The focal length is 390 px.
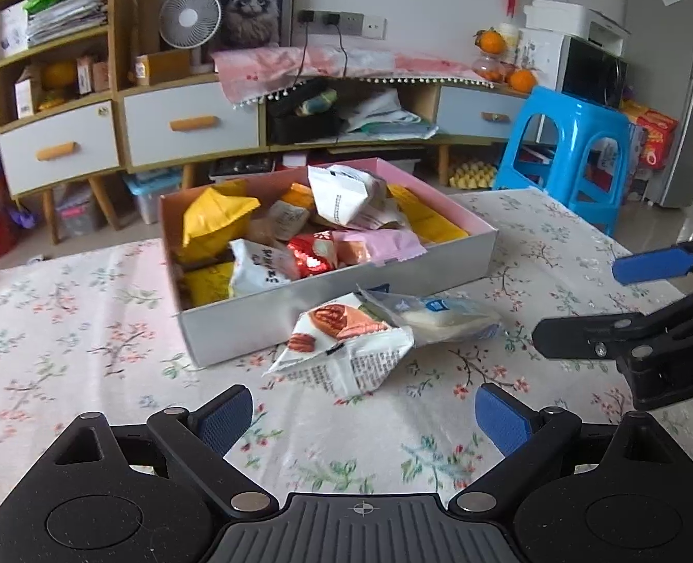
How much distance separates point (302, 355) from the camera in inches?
7.76

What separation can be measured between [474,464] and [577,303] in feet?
0.664

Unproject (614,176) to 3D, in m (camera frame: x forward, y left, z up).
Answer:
(1.025, -0.884, 0.360)

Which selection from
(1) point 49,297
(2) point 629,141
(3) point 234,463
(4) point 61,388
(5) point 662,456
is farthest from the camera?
(2) point 629,141

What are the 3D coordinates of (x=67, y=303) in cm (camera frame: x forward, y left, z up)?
(27.3, 24.5, -1.6)

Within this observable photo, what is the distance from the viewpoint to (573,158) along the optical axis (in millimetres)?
907

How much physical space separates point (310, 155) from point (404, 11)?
665 millimetres

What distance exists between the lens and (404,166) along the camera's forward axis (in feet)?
4.026

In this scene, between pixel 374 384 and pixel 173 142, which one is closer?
pixel 374 384

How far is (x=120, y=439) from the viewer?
8.0 centimetres

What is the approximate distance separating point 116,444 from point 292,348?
0.129m

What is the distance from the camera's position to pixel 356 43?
114.1cm

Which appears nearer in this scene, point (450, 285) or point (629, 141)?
point (450, 285)

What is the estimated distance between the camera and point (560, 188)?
3.165ft

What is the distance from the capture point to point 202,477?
0.218 ft

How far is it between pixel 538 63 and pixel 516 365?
4.702ft

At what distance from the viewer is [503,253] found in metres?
0.363

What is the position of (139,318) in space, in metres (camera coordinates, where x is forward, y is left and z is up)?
(0.265, 0.159, -0.027)

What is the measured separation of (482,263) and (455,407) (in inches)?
5.60

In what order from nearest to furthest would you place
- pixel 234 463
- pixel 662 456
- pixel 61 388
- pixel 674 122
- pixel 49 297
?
1. pixel 662 456
2. pixel 234 463
3. pixel 61 388
4. pixel 49 297
5. pixel 674 122

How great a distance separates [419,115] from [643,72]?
127.4 cm

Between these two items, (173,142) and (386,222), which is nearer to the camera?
(386,222)

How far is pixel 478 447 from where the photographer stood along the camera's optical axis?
7.42 inches
